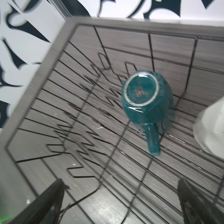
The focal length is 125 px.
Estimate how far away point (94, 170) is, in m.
0.307
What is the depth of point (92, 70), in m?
0.414
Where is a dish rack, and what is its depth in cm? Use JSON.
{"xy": [86, 97], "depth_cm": 38.8}
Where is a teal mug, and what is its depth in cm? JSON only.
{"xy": [144, 101], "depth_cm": 16.1}
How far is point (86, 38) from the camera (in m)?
0.479
